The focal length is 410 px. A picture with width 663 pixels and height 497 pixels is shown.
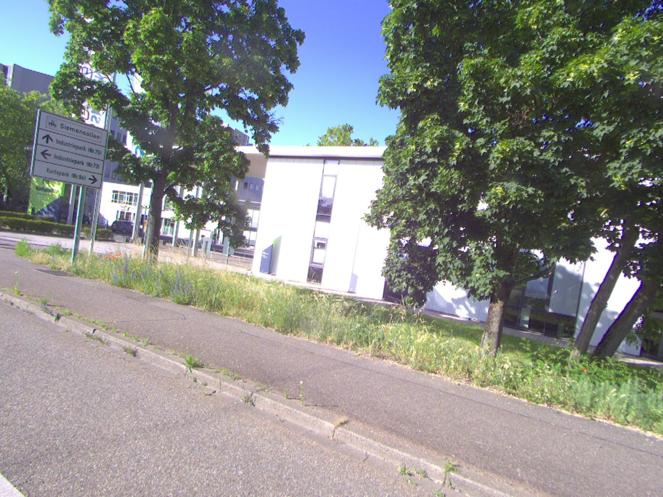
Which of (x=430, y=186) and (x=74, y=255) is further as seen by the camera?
(x=74, y=255)

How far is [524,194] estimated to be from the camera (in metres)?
5.40

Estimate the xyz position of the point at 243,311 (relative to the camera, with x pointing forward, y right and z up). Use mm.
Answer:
(8403, -1798, -1248)

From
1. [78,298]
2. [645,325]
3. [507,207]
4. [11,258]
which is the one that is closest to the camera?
[507,207]

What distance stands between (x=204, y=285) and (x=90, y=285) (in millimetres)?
2847

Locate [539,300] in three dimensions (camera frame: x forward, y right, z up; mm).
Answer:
(21463, 11130, -2647)

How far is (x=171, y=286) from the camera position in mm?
9650

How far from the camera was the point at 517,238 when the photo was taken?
6.90 meters

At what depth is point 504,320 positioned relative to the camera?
28.9 ft

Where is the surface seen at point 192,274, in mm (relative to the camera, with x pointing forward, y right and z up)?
(9803, -3283, -603)

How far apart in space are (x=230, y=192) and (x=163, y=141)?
3859 millimetres

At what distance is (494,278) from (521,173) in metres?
3.25

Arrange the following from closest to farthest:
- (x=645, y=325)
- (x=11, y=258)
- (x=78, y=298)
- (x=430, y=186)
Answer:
1. (x=430, y=186)
2. (x=78, y=298)
3. (x=645, y=325)
4. (x=11, y=258)

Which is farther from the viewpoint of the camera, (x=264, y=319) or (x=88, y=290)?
(x=88, y=290)

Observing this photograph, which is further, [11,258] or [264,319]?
[11,258]

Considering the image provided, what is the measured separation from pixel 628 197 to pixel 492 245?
8.60 ft

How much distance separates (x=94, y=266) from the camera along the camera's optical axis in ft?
39.3

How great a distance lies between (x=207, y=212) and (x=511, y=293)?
1159cm

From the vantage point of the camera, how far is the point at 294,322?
7445 millimetres

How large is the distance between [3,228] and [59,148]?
73.5 feet

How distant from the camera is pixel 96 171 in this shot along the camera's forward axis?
508 inches

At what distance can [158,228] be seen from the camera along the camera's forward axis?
15511 mm

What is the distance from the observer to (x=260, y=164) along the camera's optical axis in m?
32.0
